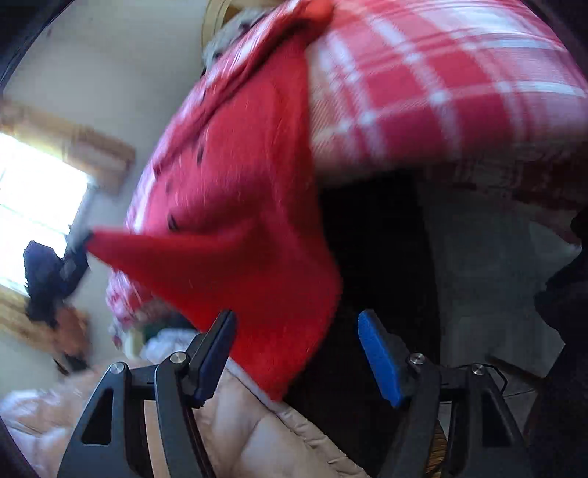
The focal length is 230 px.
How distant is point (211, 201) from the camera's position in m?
0.179

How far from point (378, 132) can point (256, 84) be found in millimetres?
152

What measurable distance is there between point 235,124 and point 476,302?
2.264 ft

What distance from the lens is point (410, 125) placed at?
0.298 feet

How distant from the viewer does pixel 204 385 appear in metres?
0.065

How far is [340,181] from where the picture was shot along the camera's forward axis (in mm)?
130

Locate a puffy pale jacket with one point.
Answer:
[239,423]

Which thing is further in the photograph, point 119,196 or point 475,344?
point 119,196

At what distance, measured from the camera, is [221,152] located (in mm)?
179

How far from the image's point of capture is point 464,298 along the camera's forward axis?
502 mm

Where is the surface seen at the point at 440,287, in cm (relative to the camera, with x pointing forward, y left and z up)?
(55.5, -42.1, -9.8)

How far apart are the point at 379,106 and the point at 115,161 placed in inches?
68.65

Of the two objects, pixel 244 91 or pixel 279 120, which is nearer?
pixel 279 120

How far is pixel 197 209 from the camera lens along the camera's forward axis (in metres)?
0.195

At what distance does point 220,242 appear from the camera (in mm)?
175

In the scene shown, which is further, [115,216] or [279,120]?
[115,216]

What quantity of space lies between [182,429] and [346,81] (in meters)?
0.186

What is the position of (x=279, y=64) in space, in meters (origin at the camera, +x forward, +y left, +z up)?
(0.162, 0.016, 0.183)
